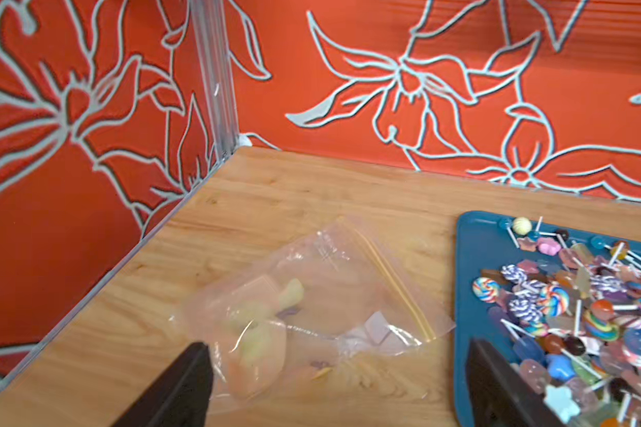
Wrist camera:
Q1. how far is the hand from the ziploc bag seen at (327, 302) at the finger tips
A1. 25.6 cm

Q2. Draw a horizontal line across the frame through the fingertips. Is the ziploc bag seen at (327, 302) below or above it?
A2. above

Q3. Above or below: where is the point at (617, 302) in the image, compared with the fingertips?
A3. above

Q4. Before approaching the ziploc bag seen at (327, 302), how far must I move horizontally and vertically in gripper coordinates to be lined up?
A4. left by 0.7 cm, down by 17.9 cm

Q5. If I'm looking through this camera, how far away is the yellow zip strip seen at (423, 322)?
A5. 31.2 cm

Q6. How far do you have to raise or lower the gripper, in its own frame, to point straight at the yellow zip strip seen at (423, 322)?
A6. down by 17.3 cm

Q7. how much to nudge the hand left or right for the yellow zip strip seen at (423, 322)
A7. right by 8.0 cm

